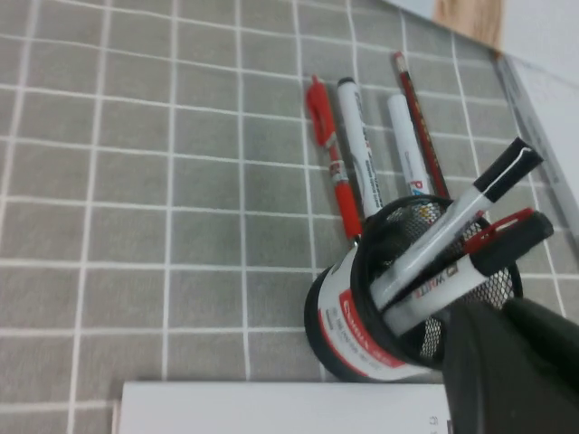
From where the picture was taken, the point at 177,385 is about thirty-one centimetres away.
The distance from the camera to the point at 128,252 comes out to thirty-three centimetres.
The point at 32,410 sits twenty-nine centimetres from the camera.
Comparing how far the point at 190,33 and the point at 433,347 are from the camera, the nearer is the point at 433,347.
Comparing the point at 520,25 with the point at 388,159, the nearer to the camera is the point at 388,159.
